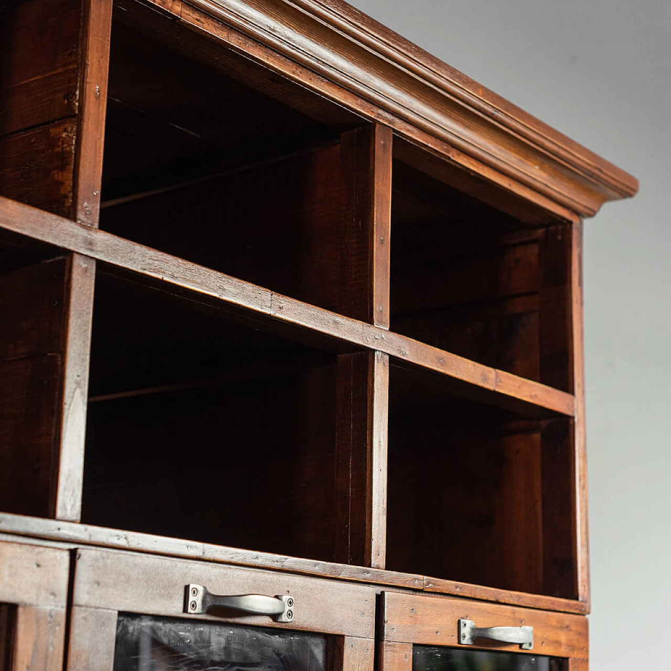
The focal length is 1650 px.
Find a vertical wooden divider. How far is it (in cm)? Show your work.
Position in the image: (364, 366)
Opposite edges: (361, 563), (368, 127)
Span in pixels = √((368 - 361)² + (563 - 127)²) = 436 px
Actual span ≈ 44.2 cm
Depth = focal length × actual span / span in pixels = 1650 × 44.2 / 436 = 167.3 cm
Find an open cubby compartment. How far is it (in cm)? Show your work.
Position in the image: (207, 424)
Opposite edges: (95, 314), (332, 549)
Span in pixels = √((332 - 95)² + (549 - 314)²) = 334 px
Actual span ≈ 37.2 cm
Depth = focal length × actual span / span in pixels = 1650 × 37.2 / 334 = 183.8 cm
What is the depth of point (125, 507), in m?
1.942
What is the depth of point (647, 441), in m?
2.572
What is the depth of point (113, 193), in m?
1.936
